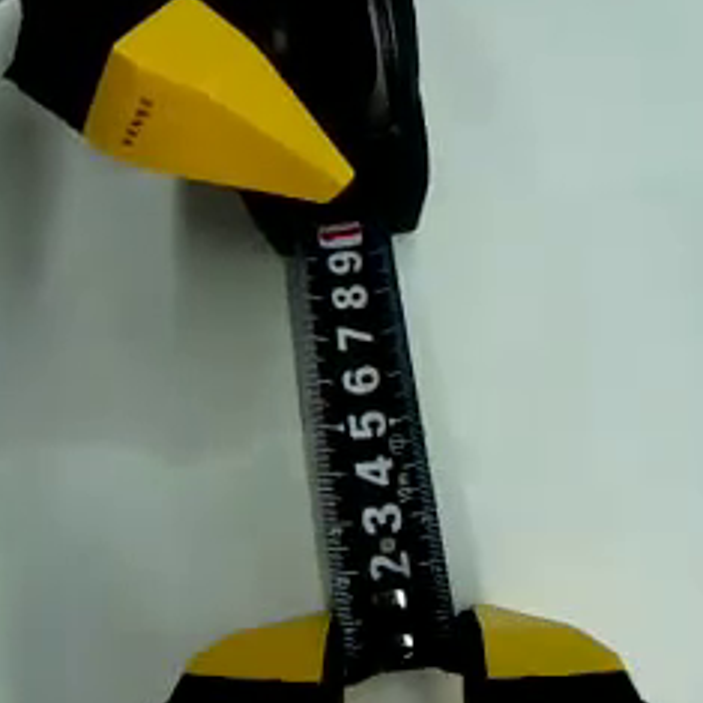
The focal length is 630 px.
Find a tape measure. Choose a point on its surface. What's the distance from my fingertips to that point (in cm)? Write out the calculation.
Where the fingertips would meet: pixel (428, 606), depth: about 12.5 cm
Tape measure: pixel (384, 554), depth: about 11.5 cm
Forward = object depth - fingertip depth = 11.5 - 12.5 = -1.0 cm
Right of the fingertips: about -0.9 cm
Down from the fingertips: about -1.6 cm
Straight-line distance = sqrt(forward^2 + right^2 + down^2) = sqrt((-1.0)^2 + (-0.9)^2 + (-1.6)^2) = 2.1 cm
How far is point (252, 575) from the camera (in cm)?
13.0
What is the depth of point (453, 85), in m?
0.178
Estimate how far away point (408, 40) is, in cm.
11.8
